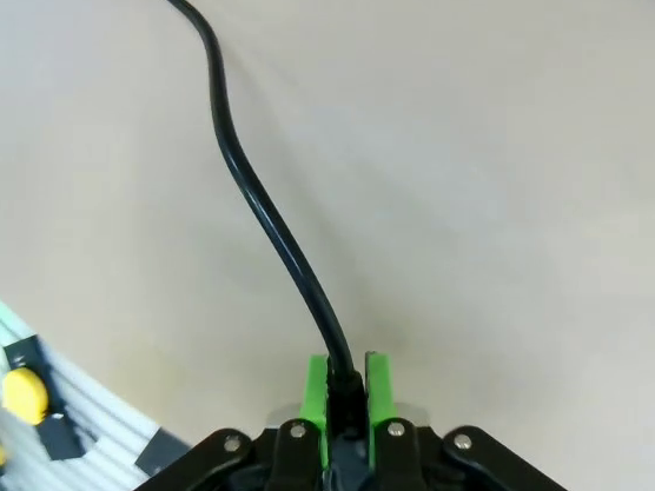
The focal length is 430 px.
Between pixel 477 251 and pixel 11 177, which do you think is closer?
pixel 477 251

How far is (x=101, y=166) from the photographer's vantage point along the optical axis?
220 millimetres

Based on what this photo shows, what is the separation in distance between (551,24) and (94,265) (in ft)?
0.967

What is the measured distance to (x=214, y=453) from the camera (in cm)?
9.1

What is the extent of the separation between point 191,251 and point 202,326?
0.041 m

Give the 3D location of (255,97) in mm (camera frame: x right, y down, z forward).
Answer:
(-38, -77, 209)

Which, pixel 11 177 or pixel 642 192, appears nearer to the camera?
pixel 642 192

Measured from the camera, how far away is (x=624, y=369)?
0.202 m

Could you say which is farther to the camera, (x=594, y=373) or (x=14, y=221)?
(x=14, y=221)

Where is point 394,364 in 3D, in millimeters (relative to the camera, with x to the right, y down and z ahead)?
(34, 62, 213)

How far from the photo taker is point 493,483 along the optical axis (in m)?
0.079

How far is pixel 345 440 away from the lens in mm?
121

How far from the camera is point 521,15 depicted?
193 millimetres

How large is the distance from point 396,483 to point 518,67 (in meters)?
0.205

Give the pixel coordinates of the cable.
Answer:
[255, 198]

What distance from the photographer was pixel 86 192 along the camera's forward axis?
0.729 ft

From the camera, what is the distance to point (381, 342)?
0.698ft

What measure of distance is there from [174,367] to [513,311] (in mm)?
188
